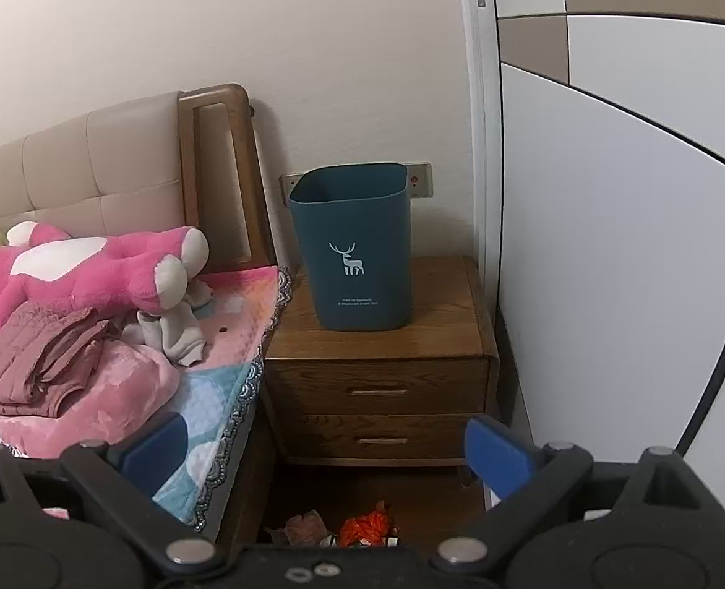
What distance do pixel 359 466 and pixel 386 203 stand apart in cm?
67.8

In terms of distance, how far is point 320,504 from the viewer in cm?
99.3

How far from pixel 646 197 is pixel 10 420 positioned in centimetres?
87.0

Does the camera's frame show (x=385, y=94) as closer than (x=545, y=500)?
No

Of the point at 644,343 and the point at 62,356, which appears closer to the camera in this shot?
the point at 644,343

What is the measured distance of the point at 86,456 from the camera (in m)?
0.08

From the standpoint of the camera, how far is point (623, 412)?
0.39 meters

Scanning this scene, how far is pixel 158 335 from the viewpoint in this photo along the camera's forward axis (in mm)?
789

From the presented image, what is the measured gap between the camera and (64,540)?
0.157 feet

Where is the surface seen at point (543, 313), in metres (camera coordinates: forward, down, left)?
(0.710, 0.028, -0.298)

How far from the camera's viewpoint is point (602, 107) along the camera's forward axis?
38.4cm

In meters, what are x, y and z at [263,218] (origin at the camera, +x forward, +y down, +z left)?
(1.002, -0.173, 0.220)

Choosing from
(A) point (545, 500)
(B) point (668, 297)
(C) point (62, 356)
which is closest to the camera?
(A) point (545, 500)

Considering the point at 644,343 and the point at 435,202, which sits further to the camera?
the point at 435,202

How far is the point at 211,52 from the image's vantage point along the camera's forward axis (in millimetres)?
873

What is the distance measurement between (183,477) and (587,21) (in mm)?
783

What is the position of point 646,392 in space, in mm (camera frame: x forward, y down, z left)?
(339, 81, -251)

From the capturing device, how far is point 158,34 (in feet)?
2.77

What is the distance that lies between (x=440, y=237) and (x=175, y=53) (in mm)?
767

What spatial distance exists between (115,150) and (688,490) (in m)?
1.10

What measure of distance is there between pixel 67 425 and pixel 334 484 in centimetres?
67.5

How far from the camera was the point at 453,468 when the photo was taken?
3.554 ft

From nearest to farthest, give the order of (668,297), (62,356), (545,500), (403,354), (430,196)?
(545,500) < (668,297) < (62,356) < (403,354) < (430,196)
